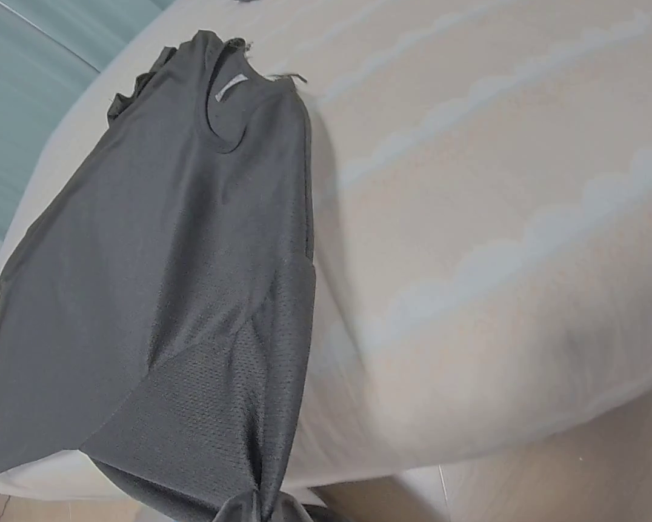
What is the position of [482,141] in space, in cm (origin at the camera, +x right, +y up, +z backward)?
(7.1, 5.5, -13.9)

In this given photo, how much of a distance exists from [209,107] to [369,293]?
0.21 metres

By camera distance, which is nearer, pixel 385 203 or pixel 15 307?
pixel 385 203

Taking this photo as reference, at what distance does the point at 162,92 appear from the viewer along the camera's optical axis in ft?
1.01

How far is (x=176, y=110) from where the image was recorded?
10.49 inches

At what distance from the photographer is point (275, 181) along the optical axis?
0.544 feet

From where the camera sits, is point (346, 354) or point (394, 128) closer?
point (346, 354)

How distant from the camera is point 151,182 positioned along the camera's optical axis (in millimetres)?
228

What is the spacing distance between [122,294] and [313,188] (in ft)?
0.49

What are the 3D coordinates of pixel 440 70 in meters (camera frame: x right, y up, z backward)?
(0.067, 0.108, -0.171)

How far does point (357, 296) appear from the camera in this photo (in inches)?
5.06

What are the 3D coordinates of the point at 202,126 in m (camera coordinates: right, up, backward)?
(-0.088, 0.106, -0.225)

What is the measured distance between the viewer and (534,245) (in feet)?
0.36

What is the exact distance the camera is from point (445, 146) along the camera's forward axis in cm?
14.5

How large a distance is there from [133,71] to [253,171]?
65.3 cm

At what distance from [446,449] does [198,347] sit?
0.12m

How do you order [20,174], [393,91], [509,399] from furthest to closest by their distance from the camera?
[20,174] → [393,91] → [509,399]

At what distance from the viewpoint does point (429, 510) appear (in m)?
0.39

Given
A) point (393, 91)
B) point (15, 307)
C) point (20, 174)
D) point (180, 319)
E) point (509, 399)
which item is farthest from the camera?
point (20, 174)

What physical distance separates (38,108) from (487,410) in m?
2.12

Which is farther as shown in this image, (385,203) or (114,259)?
(114,259)

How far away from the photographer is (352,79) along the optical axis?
0.20 meters

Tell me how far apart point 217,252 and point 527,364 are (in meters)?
0.15
